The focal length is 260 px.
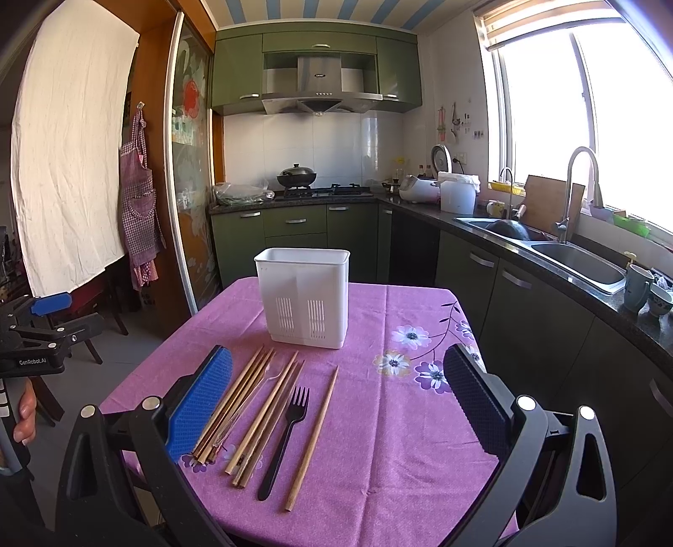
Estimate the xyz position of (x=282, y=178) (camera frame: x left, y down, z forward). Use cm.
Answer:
(40.7, -78.0, 191.3)

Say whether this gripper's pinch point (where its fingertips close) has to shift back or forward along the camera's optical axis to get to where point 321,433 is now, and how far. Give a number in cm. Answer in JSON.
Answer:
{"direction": "forward", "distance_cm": 14.6}

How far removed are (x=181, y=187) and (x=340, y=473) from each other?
1582 mm

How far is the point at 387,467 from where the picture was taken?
224 mm

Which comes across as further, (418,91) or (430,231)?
(418,91)

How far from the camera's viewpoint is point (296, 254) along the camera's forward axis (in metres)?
0.43

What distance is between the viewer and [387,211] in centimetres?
171.7

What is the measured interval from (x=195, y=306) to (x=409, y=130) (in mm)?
2302

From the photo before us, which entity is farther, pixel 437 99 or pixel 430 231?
pixel 437 99

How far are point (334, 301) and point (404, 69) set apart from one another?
2.28 metres

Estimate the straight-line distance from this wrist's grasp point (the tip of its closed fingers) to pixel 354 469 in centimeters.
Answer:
20.0

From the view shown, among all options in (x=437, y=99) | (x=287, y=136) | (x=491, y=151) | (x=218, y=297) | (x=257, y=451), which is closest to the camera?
(x=257, y=451)

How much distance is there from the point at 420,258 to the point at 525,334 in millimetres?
777

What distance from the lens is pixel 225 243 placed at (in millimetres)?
1832

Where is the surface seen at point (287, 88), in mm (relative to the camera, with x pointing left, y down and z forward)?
(427, -1715, 1868)

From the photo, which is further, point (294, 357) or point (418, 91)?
point (418, 91)

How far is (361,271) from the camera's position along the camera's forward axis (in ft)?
6.93

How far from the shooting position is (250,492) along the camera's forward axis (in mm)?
193

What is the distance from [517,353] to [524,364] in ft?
0.15

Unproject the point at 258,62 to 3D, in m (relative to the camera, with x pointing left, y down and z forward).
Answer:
(0.595, -1.687, 1.449)

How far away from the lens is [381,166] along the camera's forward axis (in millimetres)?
2312

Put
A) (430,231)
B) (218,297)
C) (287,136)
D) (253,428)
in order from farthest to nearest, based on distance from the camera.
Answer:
(287,136) > (430,231) > (218,297) > (253,428)

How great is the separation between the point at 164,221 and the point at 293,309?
3.971ft

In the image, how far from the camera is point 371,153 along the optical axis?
2.25 metres

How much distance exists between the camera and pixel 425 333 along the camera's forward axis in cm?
45.6

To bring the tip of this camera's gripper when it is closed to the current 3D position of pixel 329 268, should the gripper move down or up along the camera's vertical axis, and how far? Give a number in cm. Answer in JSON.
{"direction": "up", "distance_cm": 5.0}

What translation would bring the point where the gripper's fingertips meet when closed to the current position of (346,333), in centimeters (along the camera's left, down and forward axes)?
(-2.2, 6.6, 34.5)
